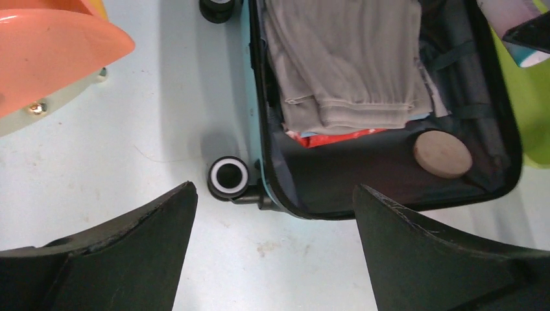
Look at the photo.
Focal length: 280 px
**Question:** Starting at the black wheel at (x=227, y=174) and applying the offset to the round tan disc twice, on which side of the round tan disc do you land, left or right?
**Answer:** Right.

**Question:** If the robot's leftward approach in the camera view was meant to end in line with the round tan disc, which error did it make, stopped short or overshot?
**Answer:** Overshot.

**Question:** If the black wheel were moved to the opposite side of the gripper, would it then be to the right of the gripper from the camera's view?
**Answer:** Yes.

